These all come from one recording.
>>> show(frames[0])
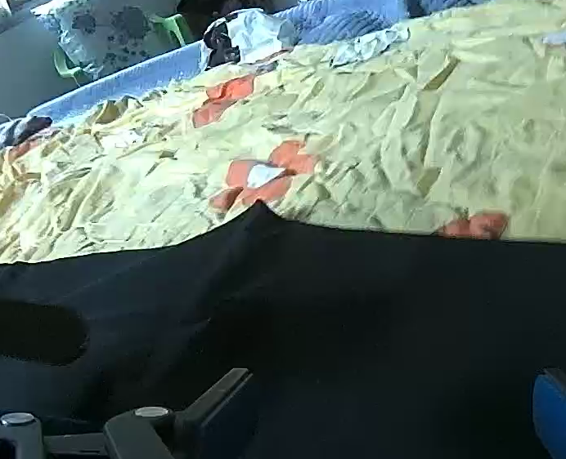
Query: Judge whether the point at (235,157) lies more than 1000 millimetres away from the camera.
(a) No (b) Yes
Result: (a) No
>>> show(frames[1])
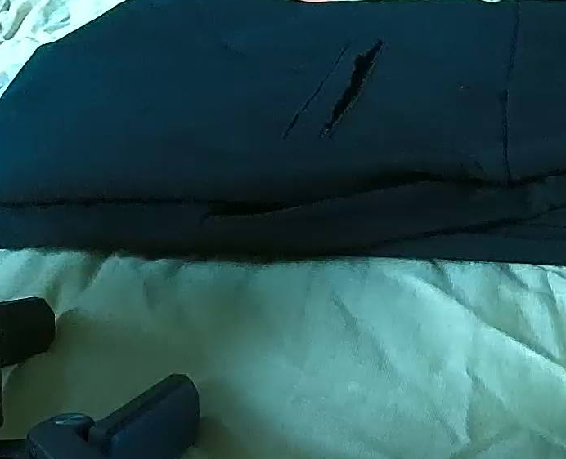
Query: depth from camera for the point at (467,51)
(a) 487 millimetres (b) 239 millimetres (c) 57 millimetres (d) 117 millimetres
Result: (b) 239 millimetres
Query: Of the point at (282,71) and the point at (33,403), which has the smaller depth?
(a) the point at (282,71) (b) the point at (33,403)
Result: (b) the point at (33,403)
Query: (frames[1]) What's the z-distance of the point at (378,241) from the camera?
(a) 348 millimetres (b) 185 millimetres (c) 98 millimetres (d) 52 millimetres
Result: (b) 185 millimetres
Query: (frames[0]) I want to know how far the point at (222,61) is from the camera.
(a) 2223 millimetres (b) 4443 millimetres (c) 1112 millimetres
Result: (c) 1112 millimetres
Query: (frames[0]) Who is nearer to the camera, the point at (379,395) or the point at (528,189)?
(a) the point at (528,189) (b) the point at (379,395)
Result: (b) the point at (379,395)
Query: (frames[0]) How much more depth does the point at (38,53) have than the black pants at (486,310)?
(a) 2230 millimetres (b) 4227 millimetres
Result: (a) 2230 millimetres
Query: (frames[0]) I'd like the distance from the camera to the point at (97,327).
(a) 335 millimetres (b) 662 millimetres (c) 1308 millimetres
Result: (a) 335 millimetres
